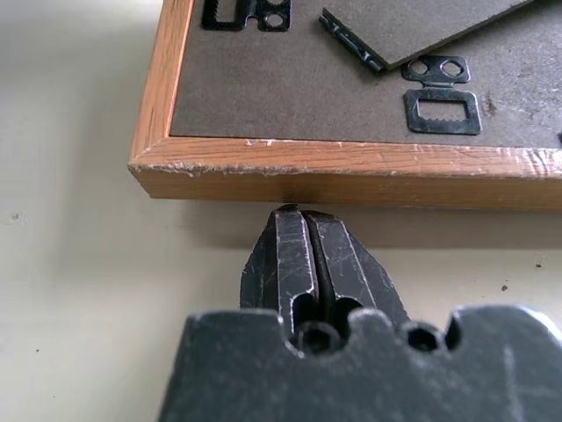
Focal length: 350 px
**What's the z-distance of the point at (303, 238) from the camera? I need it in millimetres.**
About 76 mm.

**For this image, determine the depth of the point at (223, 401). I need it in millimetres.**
It's roughly 41 mm from the lens.

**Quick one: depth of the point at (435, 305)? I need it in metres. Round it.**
The camera is 0.10 m from the point at (435, 305).

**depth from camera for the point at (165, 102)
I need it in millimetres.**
100 mm from the camera.

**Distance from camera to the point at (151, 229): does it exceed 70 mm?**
yep

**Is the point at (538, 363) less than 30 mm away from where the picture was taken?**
nope

